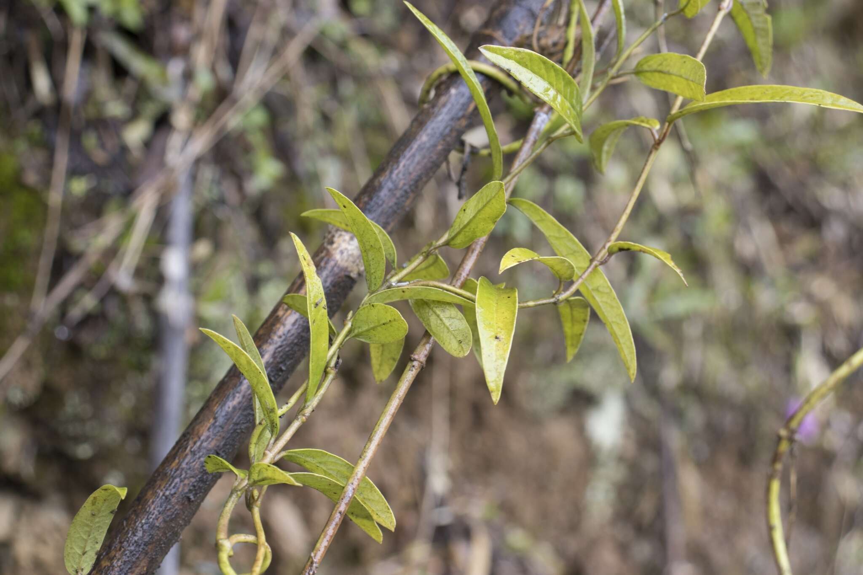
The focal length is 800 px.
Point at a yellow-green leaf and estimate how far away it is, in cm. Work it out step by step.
Position in the image: (590, 283)
Edge pixels: (519, 198), (633, 379)
Span in pixels = sqrt((633 - 519)**2 + (379 - 198)**2) = 214 px
Real span ~ 7.5 cm
Distance = focal length * real span / span in pixels = 800 * 7.5 / 214 = 28.0 cm
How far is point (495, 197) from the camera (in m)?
0.241
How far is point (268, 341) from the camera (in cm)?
27.0
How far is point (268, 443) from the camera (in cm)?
24.6
